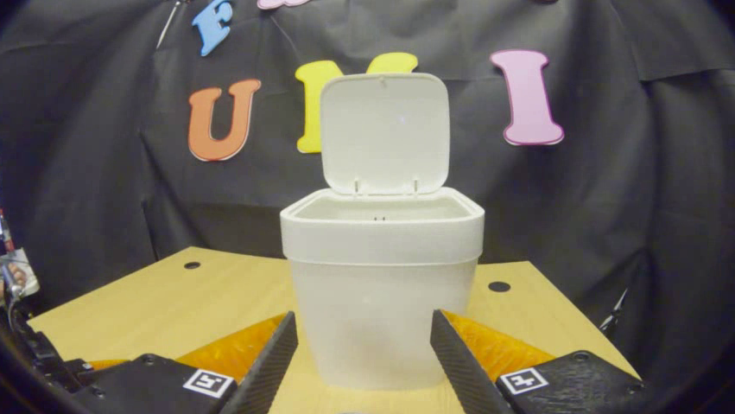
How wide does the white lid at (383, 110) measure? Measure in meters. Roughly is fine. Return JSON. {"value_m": 0.19}
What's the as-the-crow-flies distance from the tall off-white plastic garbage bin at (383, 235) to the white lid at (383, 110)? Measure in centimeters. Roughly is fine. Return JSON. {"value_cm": 24}
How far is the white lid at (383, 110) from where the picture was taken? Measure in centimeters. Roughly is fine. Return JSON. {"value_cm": 39}
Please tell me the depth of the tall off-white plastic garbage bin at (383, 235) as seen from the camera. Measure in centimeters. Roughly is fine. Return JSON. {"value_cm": 23}
